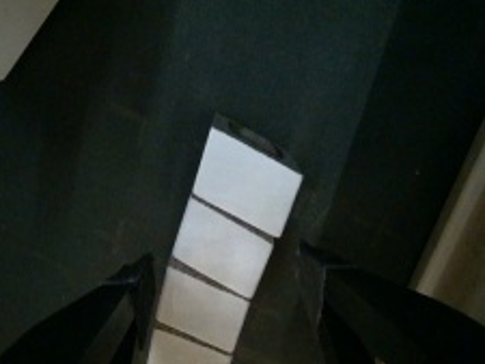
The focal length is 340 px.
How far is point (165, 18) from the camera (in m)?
0.155
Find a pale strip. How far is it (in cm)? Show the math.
Pixel: (225, 266)
Edge pixels: (180, 227), (261, 271)
Apparent size = sqrt((261 - 180)**2 + (271 - 227)**2) = 92 px
True size ~ 3.7 cm
Distance = focal length * true size / apparent size = 340 * 3.7 / 92 = 13.7 cm
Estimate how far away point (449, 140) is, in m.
0.157
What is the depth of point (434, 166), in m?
0.160
